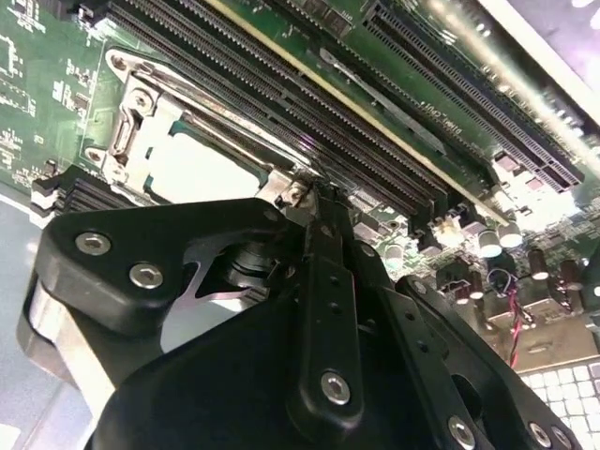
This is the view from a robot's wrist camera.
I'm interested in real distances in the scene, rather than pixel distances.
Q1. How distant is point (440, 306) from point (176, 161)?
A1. Around 11.3 cm, point to point.

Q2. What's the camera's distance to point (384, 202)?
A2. 15.5 cm from the camera.

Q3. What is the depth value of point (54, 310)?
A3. Point (54, 310) sits about 7.0 cm away.

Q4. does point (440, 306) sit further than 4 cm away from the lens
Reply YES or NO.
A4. YES

